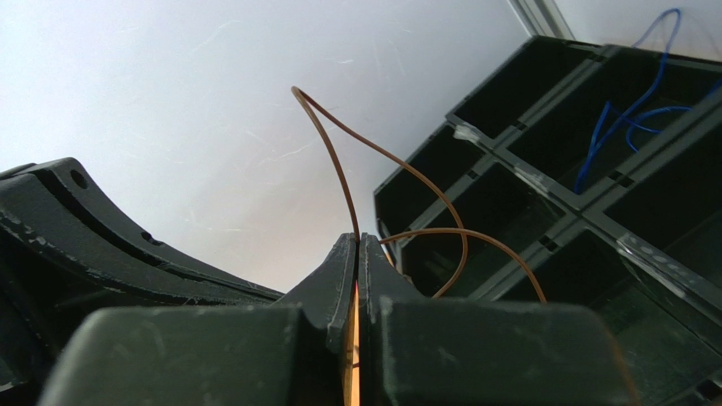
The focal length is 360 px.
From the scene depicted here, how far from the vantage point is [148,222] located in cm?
51.4

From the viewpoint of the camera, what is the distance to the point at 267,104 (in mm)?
469

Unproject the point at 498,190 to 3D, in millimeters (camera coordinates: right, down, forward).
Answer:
(145, -12, 371)

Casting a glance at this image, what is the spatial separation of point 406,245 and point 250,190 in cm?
25.1

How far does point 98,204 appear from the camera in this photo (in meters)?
0.137

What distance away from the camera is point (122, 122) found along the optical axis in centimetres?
44.7

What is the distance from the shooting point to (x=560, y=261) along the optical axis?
261 mm

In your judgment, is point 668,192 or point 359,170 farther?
point 359,170

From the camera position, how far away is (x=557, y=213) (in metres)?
0.297

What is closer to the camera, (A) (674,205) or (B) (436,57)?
(A) (674,205)

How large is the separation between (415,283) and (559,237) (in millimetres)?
186

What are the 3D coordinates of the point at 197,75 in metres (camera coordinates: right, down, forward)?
(-0.193, -0.153, 0.439)

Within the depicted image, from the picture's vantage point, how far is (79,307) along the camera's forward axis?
11.5 cm

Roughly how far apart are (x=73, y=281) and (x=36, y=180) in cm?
3.7

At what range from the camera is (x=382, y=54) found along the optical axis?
467 millimetres

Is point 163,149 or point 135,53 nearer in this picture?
point 135,53

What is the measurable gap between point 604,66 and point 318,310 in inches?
14.71
